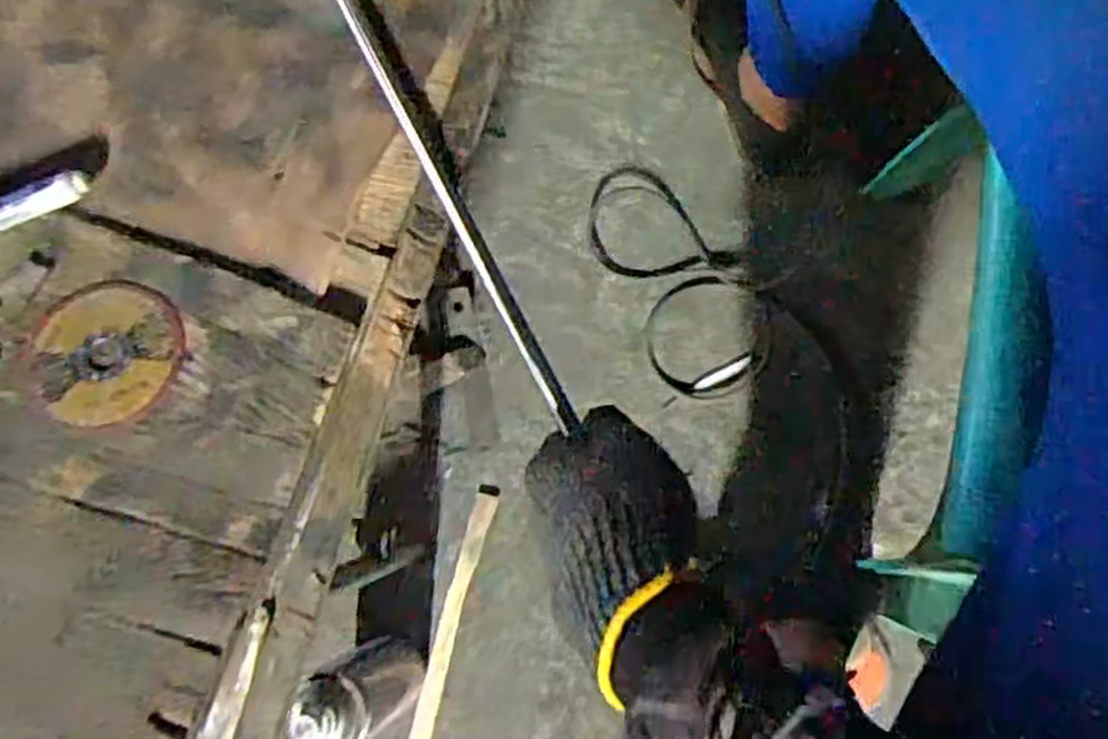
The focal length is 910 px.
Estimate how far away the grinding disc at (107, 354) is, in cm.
44.6
